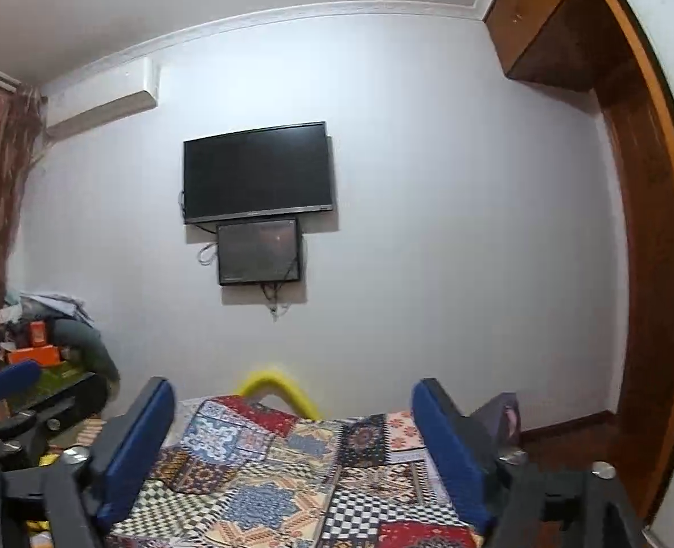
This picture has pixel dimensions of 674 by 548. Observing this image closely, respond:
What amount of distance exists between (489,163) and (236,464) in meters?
1.71

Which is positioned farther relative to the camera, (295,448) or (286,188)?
(286,188)

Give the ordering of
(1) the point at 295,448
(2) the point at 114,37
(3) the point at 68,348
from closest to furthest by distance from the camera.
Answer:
(1) the point at 295,448
(3) the point at 68,348
(2) the point at 114,37

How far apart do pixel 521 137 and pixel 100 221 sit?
2.39 metres

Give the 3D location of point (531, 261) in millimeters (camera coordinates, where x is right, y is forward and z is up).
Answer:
(1011, 1625, 74)

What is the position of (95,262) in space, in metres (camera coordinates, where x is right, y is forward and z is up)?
(-1.356, 1.660, 0.084)

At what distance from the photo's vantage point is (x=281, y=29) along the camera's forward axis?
1.66 metres

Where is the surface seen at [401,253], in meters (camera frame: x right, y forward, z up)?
(0.304, 1.635, 0.095)

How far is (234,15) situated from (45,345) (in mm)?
2126

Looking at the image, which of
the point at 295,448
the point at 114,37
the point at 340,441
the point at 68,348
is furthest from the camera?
the point at 114,37

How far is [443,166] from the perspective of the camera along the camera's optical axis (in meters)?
1.64

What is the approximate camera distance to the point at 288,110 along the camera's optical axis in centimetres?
165.0

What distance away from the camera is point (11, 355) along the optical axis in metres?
1.09

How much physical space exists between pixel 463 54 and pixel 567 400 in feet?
6.64

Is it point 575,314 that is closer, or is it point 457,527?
point 457,527

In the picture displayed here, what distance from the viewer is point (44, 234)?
166.6cm

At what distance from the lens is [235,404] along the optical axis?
93.7 centimetres

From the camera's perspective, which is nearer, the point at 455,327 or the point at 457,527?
the point at 457,527

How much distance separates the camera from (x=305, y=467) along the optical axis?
2.307ft

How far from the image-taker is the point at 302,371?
64.54 inches

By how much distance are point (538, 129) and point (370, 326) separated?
4.755ft

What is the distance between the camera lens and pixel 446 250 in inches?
64.24

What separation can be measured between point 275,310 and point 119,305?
34.88 inches
